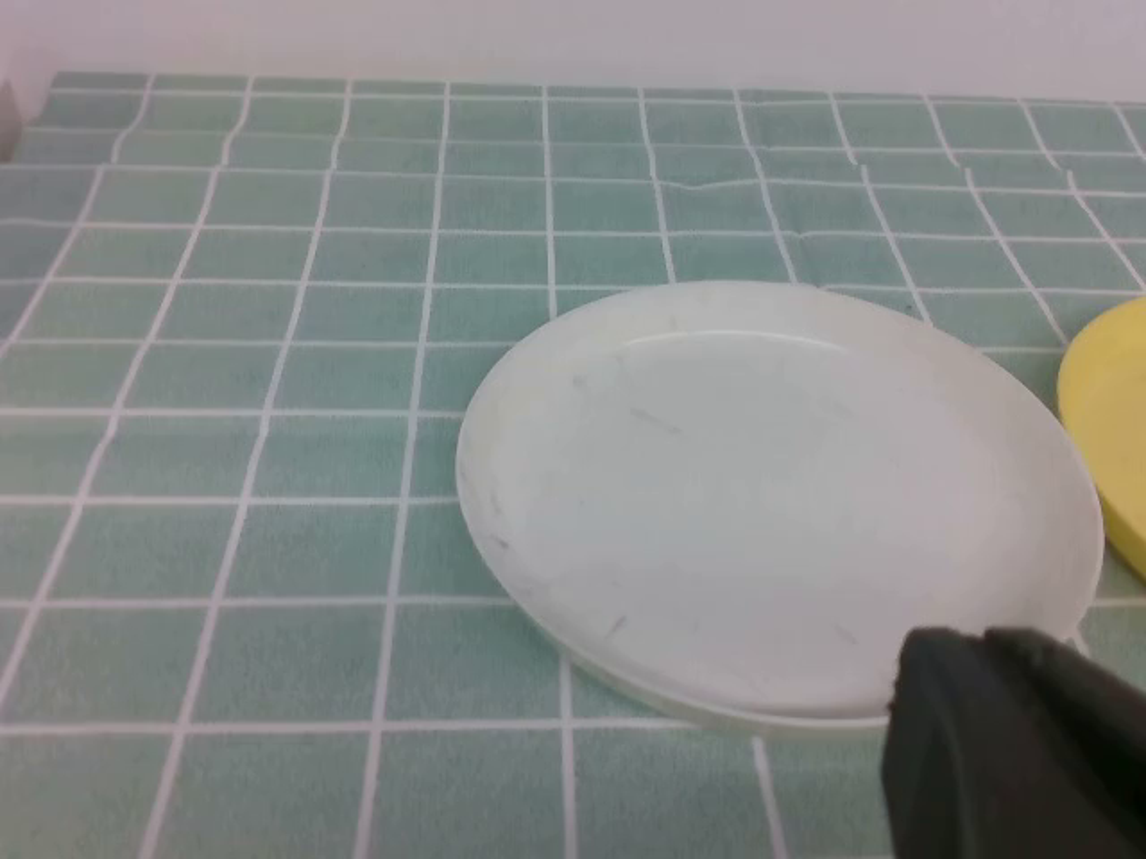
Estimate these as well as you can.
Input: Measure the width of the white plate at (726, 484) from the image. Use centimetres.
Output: Maybe 19.3 cm.
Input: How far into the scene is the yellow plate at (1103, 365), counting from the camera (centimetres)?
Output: 41.1 cm from the camera.
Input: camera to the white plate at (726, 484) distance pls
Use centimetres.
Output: Roughly 35.3 cm from the viewpoint.
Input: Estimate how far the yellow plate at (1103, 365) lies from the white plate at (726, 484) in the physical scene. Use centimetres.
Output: Roughly 16.5 cm in a straight line.
